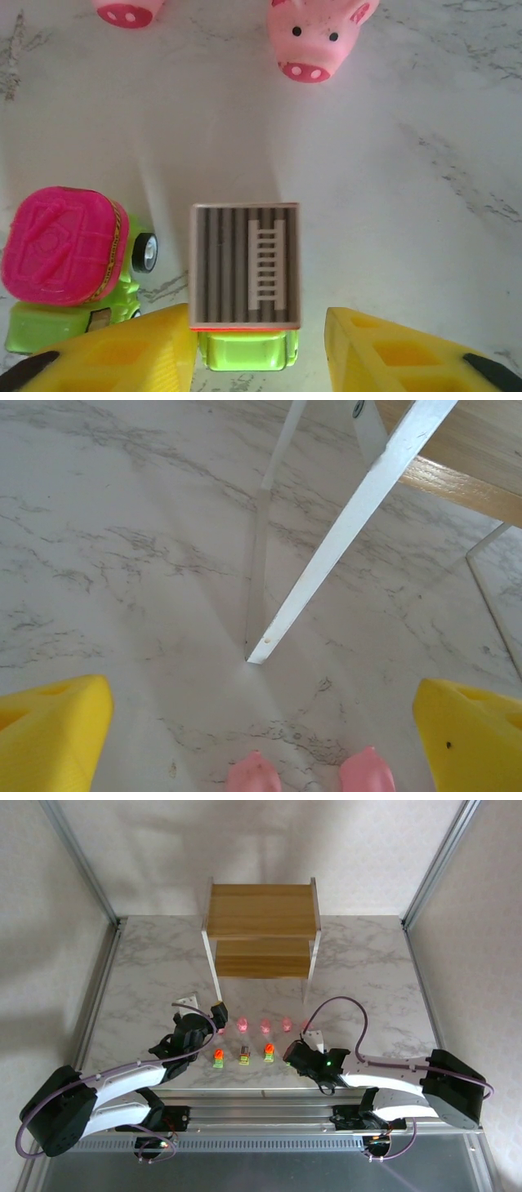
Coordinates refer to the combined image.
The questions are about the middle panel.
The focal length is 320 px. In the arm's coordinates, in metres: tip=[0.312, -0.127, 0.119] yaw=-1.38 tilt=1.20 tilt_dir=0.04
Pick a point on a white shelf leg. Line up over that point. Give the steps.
White shelf leg: at (342, 539)
Where the gripper would land: (194, 760)
Error right in the image ≈ 0.030 m
Error up in the image ≈ 0.065 m
Image right, in the arm's axes = (cos(yaw), sin(yaw)) = (cos(-1.38), sin(-1.38)) = (0.190, -0.982)
Image up, in the arm's axes = (-sin(yaw), cos(yaw)) = (0.982, 0.190)
Move = error right * image right + error up * image up = 0.030 * (0.190, -0.982) + 0.065 * (0.982, 0.190) = (0.070, -0.017) m
New position = tip + move = (0.312, -0.127) + (0.070, -0.017) = (0.382, -0.144) m
Length of the move = sqrt(0.070^2 + (-0.017)^2) = 0.072 m
Lined up already (within 0.02 m)? 0.072 >= 0.02, so no
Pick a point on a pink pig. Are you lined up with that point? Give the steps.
Pink pig: at (255, 777)
Where the gripper would land: (194, 760)
Error right in the image ≈ 0.028 m
Error up in the image ≈ -0.010 m
Image right, in the arm's axes = (cos(yaw), sin(yaw)) = (cos(-1.38), sin(-1.38)) = (0.190, -0.982)
Image up, in the arm's axes = (-sin(yaw), cos(yaw)) = (0.982, 0.190)
Move = error right * image right + error up * image up = 0.028 * (0.190, -0.982) + (-0.010) * (0.982, 0.190) = (-0.005, -0.029) m
New position = tip + move = (0.312, -0.127) + (-0.005, -0.029) = (0.307, -0.156) m
Length of the move = sqrt((-0.005)^2 + (-0.029)^2) = 0.029 m
Lined up (within 0.02 m)? 0.029 >= 0.02, so no
